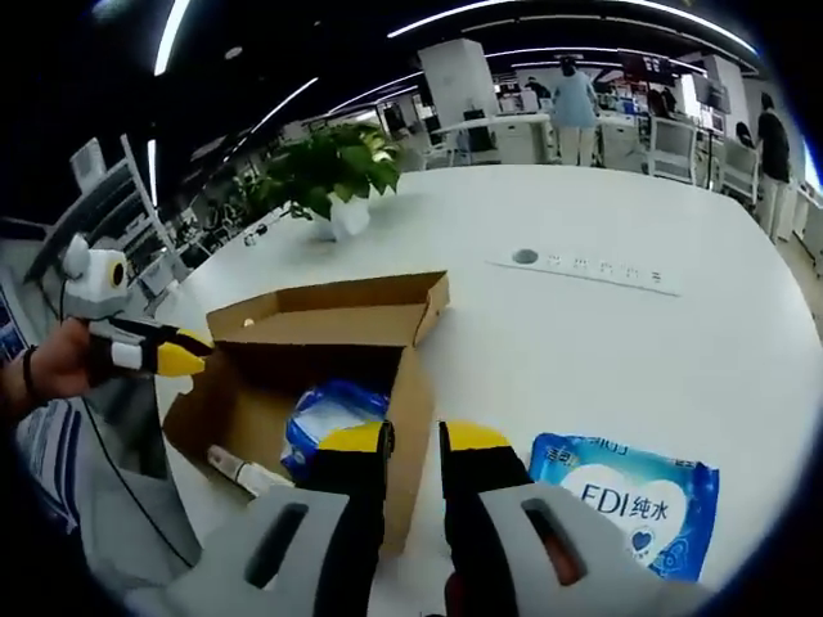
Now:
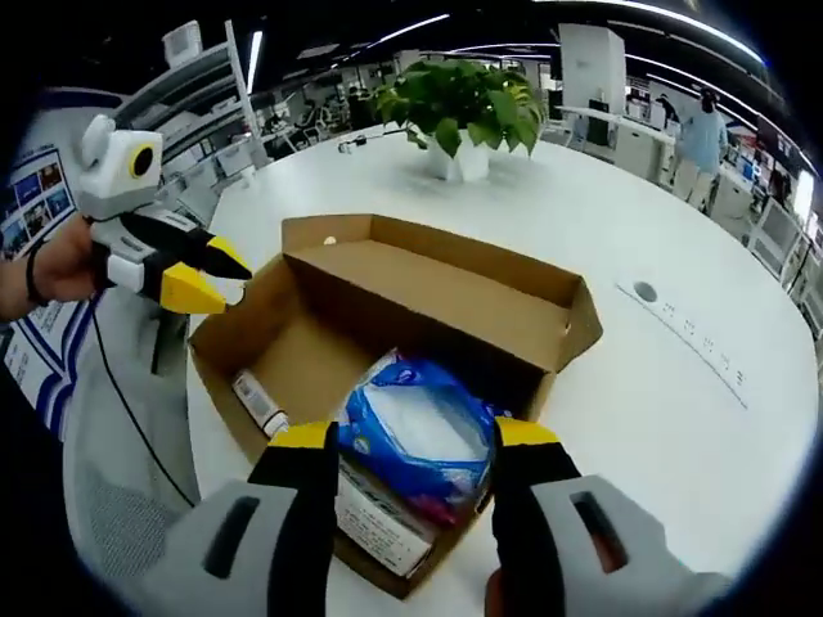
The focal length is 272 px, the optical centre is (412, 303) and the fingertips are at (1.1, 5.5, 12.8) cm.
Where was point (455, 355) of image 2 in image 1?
[347, 367]
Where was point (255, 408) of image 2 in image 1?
[227, 468]
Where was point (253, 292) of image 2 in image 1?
[204, 376]
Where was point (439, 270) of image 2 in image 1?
[334, 315]
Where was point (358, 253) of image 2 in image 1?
[270, 324]
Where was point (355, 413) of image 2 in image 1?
[291, 436]
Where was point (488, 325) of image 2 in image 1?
[362, 335]
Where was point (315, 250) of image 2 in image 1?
[238, 331]
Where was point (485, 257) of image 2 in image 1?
[364, 291]
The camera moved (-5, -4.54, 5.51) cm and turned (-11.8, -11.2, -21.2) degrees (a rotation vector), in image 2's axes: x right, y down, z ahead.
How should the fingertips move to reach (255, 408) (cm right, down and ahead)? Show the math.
Match in image 1: (227, 468)
Lens distortion: too large to triangulate
Depth ~ 21.1 cm
Right of the camera ~ -14.8 cm
Down from the camera ~ 9.8 cm
From the fingertips = (right, down, depth) - fingertips = (-14.8, 9.8, 21.1) - (1.1, 5.5, 12.8) = (-15.9, 4.3, 8.3) cm
Between the fingers? no
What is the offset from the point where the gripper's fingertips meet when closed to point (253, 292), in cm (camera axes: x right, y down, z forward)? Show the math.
Match in image 1: (204, 376)
Lens distortion: significant, but it mostly cancels in the depth
Corrected for the turn = (204, 376) rotated by (11.8, 11.2, 21.2) degrees = (277, 254)
Shift in y = 254 - 292 = -38 px
Pixels from centre = 254 - 303 = -49 px
Depth = (focal length * move down - pixels from centre * move ahead) / shift = (272 * (-4.54) - (-49) * 5.51) / (-38) = (-1234.88 - (-269.99)) / (-38) = -964.89 / (-38) = 25.4 cm
Right of the camera ~ -17.0 cm
Down from the camera ~ -1.2 cm
From the fingertips = (right, down, depth) - fingertips = (-17.0, -1.2, 25.4) - (1.1, 5.5, 12.8) = (-18.1, -6.7, 12.6) cm
Between the fingers? no
